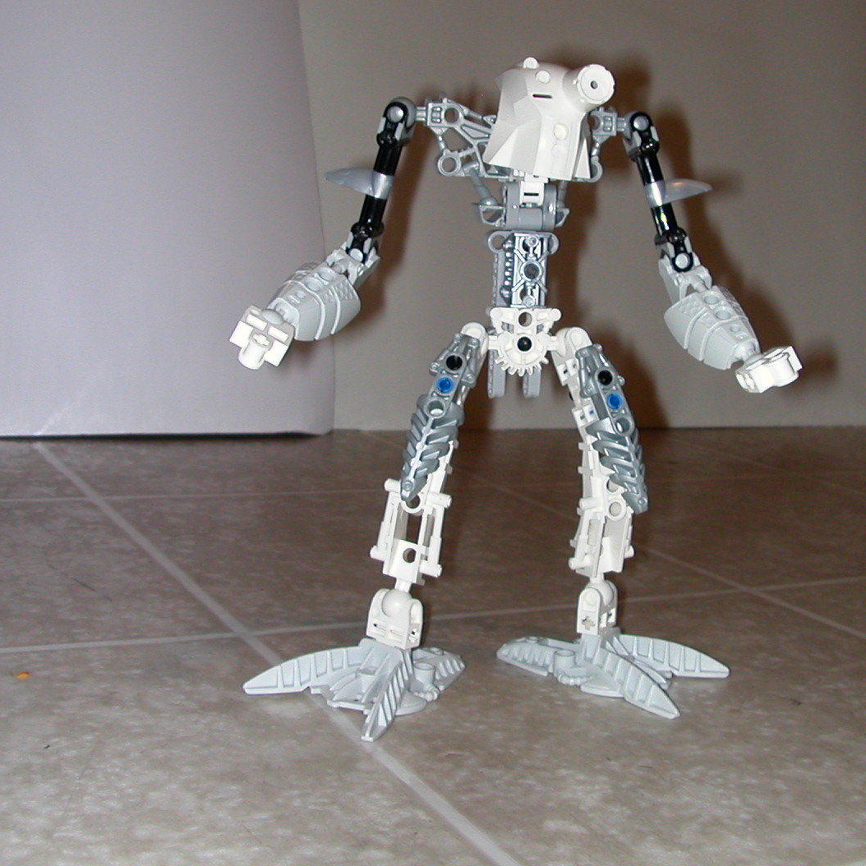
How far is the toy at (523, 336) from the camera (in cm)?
44.6
